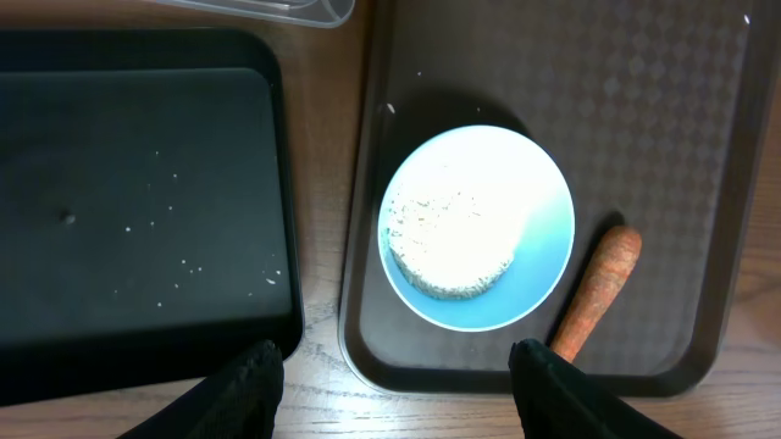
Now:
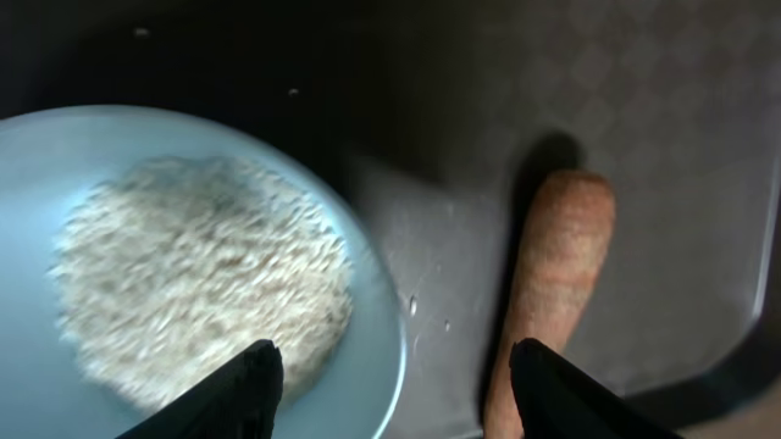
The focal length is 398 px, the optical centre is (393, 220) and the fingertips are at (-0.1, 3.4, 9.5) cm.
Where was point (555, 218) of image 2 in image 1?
[617, 241]
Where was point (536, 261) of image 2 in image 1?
[604, 259]
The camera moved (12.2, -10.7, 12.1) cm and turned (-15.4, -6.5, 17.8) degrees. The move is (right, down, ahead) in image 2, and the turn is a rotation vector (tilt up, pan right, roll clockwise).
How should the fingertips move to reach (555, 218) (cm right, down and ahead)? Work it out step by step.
Match in image 1: (617, 241)
Lens distortion: small
Without the rotation = (617, 241) rotated by (15.4, 6.5, -17.8) degrees = (671, 44)
Shift in y = 44 - 218 = -174 px
Pixels from centre = 44 - 220 = -176 px
Depth = (focal length · move down - pixels from centre · move ahead) / shift = (398 · (-10.7) - (-176) · 12.1) / (-174) = (-4258.6 - (-2129.6)) / (-174) = -2129 / (-174) = 12.2 cm
Right of the camera = (x - centre x) · depth / focal length = (555 - 393) · 12.2 / 398 = 5.0 cm
Down from the camera = (y - centre y) · depth / focal length = (218 - 220) · 12.2 / 398 = -0.1 cm
From the fingertips = (right, down, depth) - fingertips = (5.0, -0.1, 12.2) - (-0.1, 3.4, 9.5) = (5.1, -3.5, 2.7) cm
Would the fingertips close on that exact spot? no
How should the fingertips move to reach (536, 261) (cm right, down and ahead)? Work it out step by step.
Match in image 1: (604, 259)
Lens distortion: small
Without the rotation = (604, 259) rotated by (15.4, 6.5, -17.8) degrees = (658, 70)
Shift in y = 70 - 261 = -191 px
Pixels from centre = 70 - 220 = -150 px
Depth = (focal length · move down - pixels from centre · move ahead) / shift = (398 · (-10.7) - (-150) · 12.1) / (-191) = (-4258.6 - (-1815)) / (-191) = -2443.6 / (-191) = 12.8 cm
Right of the camera = (x - centre x) · depth / focal length = (536 - 393) · 12.8 / 398 = 4.6 cm
Down from the camera = (y - centre y) · depth / focal length = (261 - 220) · 12.8 / 398 = 1.3 cm
From the fingertips = (right, down, depth) - fingertips = (4.6, 1.3, 12.8) - (-0.1, 3.4, 9.5) = (4.7, -2.1, 3.3) cm
Would the fingertips close on that exact spot? no
